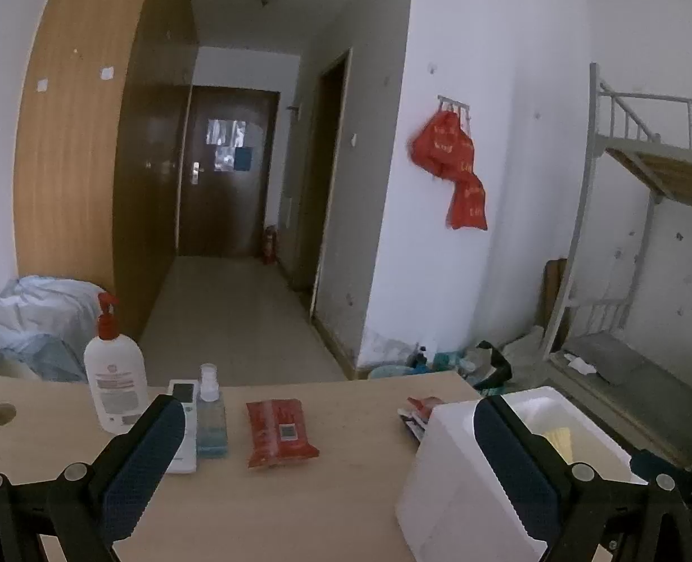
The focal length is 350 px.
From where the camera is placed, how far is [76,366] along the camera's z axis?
977 mm

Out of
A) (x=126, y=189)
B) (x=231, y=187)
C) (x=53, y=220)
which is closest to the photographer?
(x=53, y=220)

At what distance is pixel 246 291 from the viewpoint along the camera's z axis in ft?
9.88

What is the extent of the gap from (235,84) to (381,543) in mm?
4158

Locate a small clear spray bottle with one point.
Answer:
(210,420)

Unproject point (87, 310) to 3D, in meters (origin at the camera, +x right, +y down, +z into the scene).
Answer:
(-1.088, 0.113, 1.163)

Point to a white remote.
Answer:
(188, 446)

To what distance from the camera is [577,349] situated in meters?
1.41

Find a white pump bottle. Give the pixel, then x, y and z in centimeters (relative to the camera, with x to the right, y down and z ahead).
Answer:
(115,383), at (-27.6, 12.1, 33.6)

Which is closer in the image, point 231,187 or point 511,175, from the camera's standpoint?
point 511,175

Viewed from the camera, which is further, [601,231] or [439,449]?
[601,231]

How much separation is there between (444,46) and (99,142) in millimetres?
1711

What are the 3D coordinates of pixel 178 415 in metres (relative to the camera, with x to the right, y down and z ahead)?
(-0.054, 0.043, 0.096)

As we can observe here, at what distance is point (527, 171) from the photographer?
184.3 centimetres

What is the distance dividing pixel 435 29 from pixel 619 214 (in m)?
1.64

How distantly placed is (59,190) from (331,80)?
6.983 feet

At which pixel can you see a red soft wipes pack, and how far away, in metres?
[278, 434], 0.392 metres

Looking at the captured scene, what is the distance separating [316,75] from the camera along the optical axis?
2.79m

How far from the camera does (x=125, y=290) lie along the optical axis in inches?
62.30

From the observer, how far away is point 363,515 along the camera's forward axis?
32.7cm

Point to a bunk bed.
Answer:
(642, 256)

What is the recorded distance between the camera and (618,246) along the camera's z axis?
1.78 m
